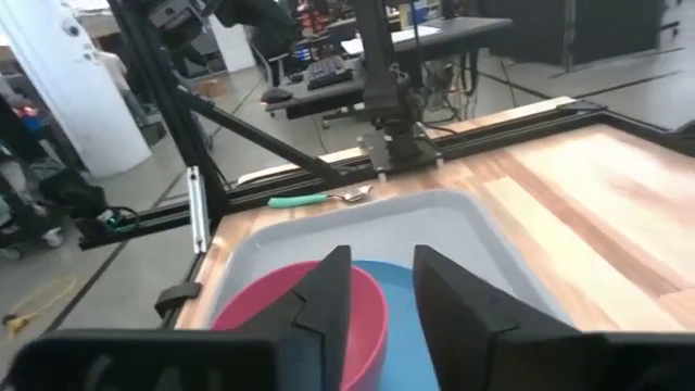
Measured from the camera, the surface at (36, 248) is 9.5 feet away.
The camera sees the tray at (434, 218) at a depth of 1.6 feet.
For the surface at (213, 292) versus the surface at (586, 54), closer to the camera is the surface at (213, 292).
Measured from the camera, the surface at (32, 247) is 9.6 feet away.
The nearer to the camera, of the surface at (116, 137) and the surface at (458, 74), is the surface at (458, 74).
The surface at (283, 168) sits 2.5 feet from the camera.
